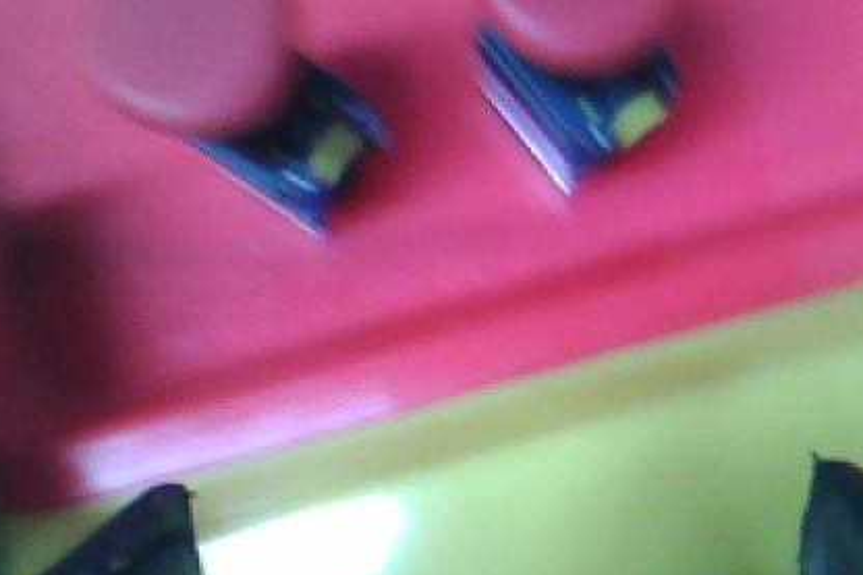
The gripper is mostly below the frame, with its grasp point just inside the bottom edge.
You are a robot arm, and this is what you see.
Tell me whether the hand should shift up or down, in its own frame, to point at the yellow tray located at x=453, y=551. down
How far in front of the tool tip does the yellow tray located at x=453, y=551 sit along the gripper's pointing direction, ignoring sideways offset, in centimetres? 10.5
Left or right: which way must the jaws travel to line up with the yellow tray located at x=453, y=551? left
